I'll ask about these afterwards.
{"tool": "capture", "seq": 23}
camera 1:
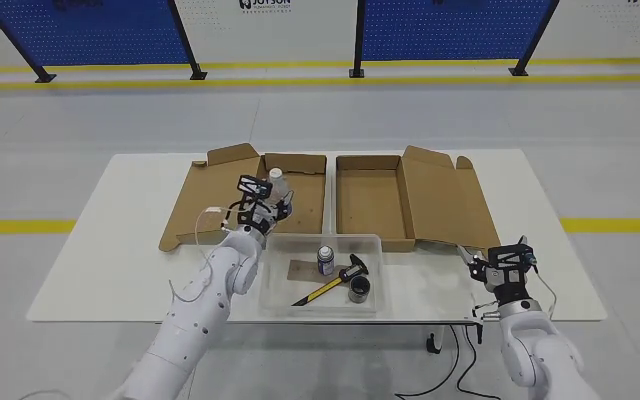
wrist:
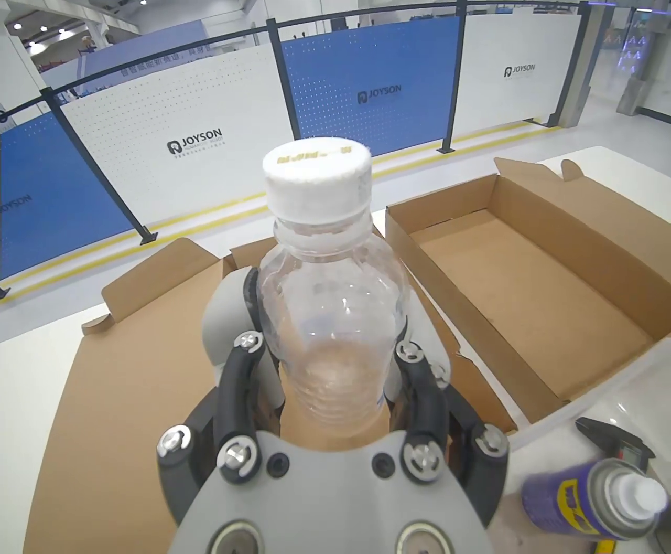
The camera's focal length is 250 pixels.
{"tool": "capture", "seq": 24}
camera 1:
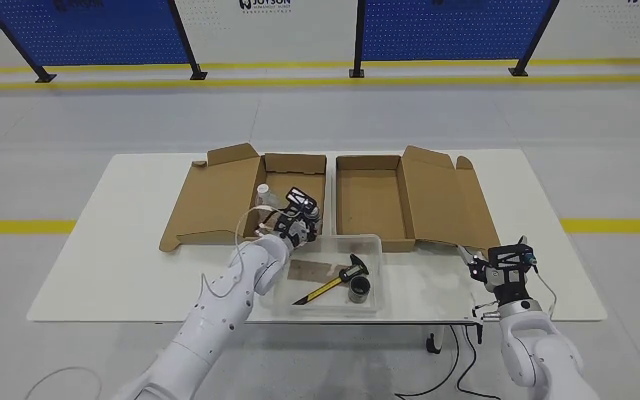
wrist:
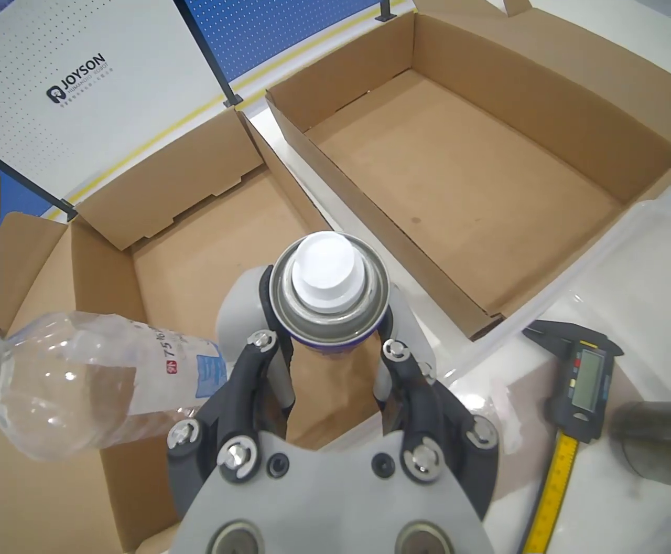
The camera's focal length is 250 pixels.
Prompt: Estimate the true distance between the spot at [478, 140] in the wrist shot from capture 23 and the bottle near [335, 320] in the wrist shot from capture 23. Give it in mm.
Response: 3195 millimeters

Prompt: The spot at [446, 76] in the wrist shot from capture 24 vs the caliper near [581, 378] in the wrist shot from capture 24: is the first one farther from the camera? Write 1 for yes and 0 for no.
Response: 1

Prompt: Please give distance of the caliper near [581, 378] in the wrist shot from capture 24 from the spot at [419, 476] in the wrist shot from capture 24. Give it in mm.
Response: 183 millimeters

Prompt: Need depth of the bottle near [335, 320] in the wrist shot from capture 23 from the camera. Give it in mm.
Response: 95 millimeters

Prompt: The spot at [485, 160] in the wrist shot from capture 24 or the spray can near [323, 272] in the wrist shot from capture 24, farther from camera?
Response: the spot at [485, 160] in the wrist shot from capture 24

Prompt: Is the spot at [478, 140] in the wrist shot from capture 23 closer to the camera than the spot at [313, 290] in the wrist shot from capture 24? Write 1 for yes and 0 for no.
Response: 0

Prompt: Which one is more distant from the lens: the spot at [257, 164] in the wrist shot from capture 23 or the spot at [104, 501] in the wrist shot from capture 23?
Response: the spot at [257, 164] in the wrist shot from capture 23

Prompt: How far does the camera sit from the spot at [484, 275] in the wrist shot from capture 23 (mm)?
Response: 354 millimeters

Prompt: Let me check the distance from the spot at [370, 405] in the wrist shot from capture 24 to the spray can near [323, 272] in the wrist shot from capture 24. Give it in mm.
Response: 145 millimeters

